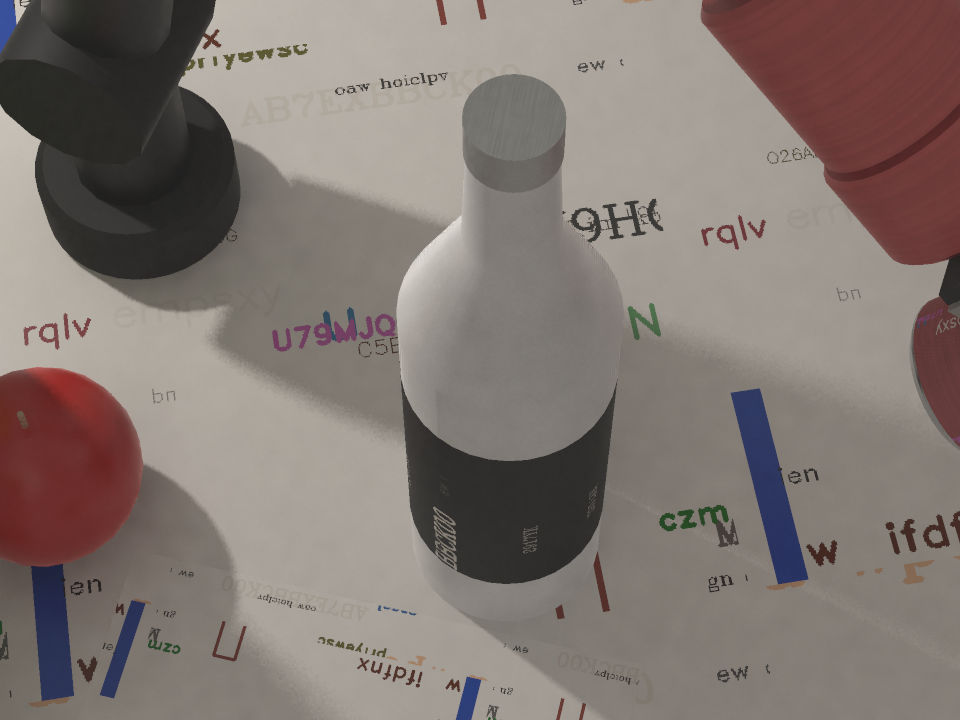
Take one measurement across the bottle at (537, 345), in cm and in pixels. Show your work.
Real span ≈ 7.4 cm
Opposite edges: (399, 355), (621, 340)
Span in the image = √((621 - 399)² + (355 - 340)²) = 223 px
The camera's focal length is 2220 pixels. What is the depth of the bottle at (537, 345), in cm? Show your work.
Distance from the camera = focal length · real span / span in the image = 2220 · 7.4 / 223 = 73.7 cm
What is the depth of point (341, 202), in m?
0.978
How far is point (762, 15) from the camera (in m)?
0.713
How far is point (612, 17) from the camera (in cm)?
102.5
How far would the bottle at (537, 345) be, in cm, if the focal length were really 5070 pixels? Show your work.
Distance from the camera = focal length · real span / span in the image = 5070 · 7.4 / 223 = 168.2 cm
